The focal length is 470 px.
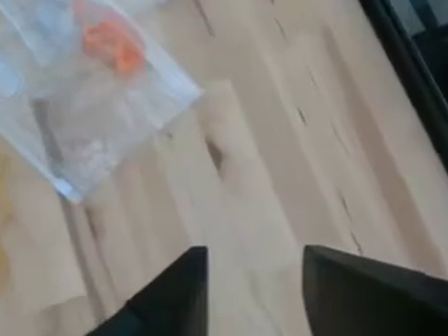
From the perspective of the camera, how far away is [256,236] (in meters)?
0.389

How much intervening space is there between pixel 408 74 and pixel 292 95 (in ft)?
0.440

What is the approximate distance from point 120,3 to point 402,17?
293mm

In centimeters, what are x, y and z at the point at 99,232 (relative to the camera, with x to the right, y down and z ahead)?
(-9.7, 5.0, 35.6)

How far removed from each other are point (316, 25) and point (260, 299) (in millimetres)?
290

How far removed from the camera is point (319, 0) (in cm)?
50.4

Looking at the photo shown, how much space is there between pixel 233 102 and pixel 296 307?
7.48 inches

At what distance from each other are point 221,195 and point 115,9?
202 millimetres

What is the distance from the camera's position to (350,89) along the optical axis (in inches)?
18.59

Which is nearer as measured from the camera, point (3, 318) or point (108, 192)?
point (3, 318)

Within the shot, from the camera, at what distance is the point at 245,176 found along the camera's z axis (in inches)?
15.99

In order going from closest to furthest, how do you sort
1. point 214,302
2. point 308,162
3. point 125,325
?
point 125,325 → point 214,302 → point 308,162

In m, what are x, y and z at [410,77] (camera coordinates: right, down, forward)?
(0.192, -0.093, 0.488)

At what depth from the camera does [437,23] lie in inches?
63.64

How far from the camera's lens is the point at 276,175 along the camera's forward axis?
16.35 inches

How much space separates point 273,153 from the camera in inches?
16.63

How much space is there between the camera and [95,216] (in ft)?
1.182

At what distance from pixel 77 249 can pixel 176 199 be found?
0.287ft

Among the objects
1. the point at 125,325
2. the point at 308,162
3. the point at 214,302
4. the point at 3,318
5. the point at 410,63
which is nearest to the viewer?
the point at 125,325

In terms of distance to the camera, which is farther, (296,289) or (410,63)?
(410,63)

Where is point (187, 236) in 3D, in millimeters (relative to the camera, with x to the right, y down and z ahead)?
(-29, 56, 373)

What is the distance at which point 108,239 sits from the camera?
356 millimetres

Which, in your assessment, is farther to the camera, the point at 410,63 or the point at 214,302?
the point at 410,63
